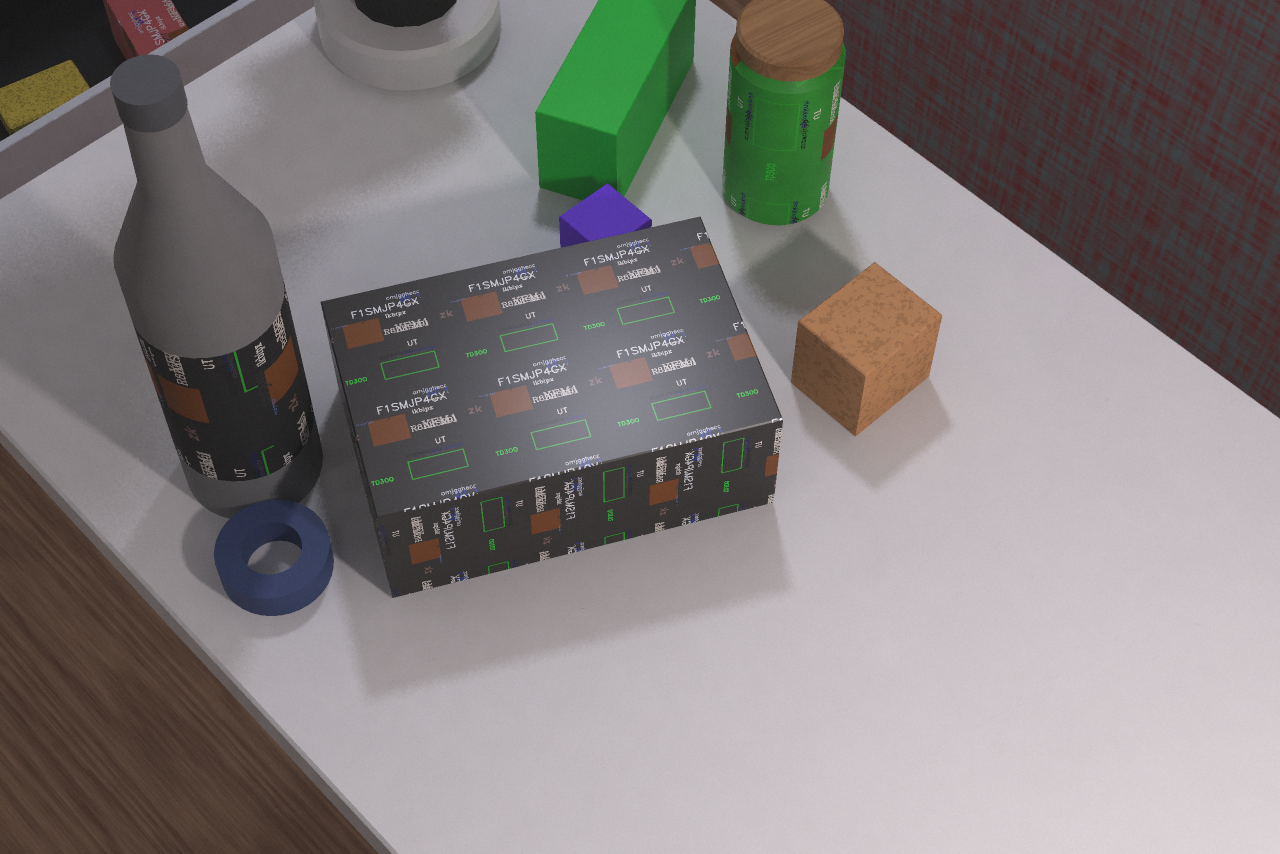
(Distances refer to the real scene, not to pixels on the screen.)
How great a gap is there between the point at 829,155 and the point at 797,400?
0.495 ft

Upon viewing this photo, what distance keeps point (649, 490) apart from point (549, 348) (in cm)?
9.2

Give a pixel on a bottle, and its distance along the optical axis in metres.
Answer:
[209,308], 0.926 metres

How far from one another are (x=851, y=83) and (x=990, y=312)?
2.332 feet

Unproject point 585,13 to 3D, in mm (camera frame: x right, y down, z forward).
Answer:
(-36, -271, 1299)

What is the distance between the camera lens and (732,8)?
249.8 cm

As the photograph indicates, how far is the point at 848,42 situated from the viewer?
5.884ft

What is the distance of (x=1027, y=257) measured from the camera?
118.5cm

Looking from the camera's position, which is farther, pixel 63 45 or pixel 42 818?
pixel 63 45

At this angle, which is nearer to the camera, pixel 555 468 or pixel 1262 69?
pixel 555 468

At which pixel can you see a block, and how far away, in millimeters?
(613, 94), 1165 millimeters

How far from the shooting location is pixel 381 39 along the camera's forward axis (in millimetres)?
1236

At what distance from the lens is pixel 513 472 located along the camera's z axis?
100.0 centimetres

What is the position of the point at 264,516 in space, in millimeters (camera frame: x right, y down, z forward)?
(-201, 48, 1058)

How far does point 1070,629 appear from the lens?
1044 mm

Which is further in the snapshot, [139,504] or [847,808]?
[139,504]

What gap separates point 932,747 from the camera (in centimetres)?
100.5

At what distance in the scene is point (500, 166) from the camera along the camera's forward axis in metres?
1.223

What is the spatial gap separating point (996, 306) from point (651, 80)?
0.805ft
